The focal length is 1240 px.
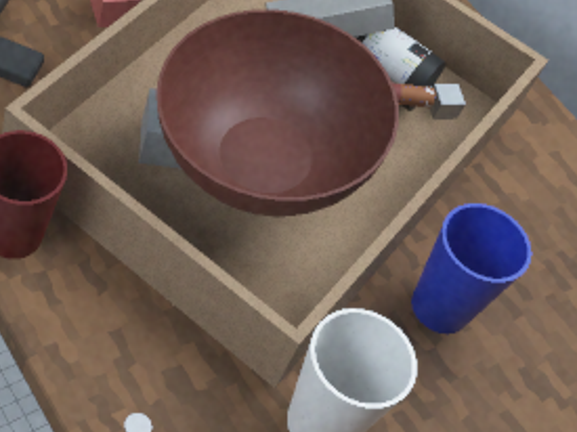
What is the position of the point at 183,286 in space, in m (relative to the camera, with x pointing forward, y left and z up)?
(0.985, 0.083, -0.055)

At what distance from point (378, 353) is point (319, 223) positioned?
179 millimetres

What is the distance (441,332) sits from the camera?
1.062 m

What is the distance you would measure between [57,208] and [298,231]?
20.8 cm

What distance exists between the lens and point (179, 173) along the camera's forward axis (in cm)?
108.1

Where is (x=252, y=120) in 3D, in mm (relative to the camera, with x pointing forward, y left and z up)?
(1071, 30, 82)

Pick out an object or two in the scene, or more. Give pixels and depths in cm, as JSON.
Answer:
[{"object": "cup", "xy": [357, 372], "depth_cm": 96.8}]

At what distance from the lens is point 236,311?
96.1 centimetres

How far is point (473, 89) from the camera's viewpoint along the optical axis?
4.007ft

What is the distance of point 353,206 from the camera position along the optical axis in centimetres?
110.8

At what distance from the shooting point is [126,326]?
3.252 feet

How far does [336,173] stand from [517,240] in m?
0.150

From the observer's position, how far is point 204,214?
3.490ft

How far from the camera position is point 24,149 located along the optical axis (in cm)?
96.2
